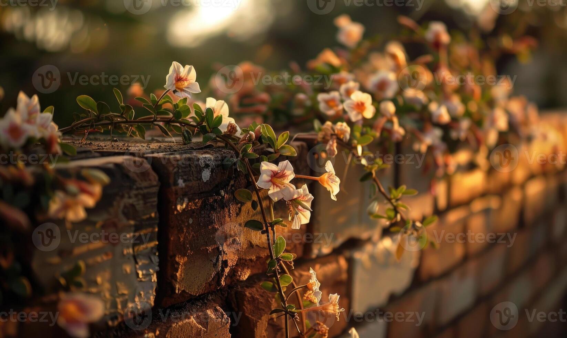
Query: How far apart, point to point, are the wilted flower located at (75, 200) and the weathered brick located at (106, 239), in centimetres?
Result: 4.8
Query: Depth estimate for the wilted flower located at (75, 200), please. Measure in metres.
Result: 0.359
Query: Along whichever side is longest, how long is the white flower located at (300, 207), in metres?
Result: 0.037
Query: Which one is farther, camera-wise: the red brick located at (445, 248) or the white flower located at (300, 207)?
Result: red brick
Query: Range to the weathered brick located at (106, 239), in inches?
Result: 15.5
